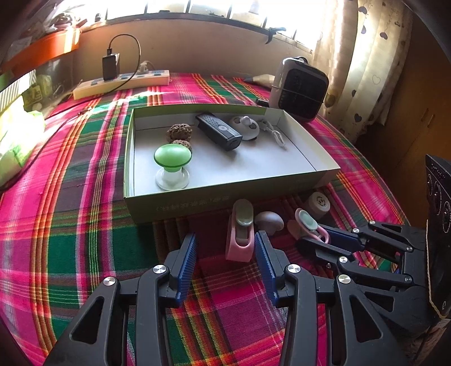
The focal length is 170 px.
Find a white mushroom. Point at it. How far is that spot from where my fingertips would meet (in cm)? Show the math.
Where the fingertips would meet: pixel (225, 236), depth: about 13.1 cm
White mushroom: pixel (269, 222), depth: about 13.5 cm
Ahead = object depth - fingertip depth = 13.5 - 13.1 = 0.4 cm
Right of the fingertips: about 3.6 cm
Down from the fingertips: about -1.0 cm
Straight-line distance = sqrt(ahead^2 + right^2 + down^2) = sqrt(0.4^2 + 3.6^2 + (-1.0)^2) = 3.8 cm
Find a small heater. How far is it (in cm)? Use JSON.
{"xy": [300, 90], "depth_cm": 28.3}
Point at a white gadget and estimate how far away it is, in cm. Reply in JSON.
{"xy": [244, 127], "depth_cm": 22.9}
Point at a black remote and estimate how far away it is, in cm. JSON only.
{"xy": [219, 132], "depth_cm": 19.7}
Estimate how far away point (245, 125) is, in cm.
22.9
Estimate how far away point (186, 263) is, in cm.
8.5
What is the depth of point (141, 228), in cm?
13.0
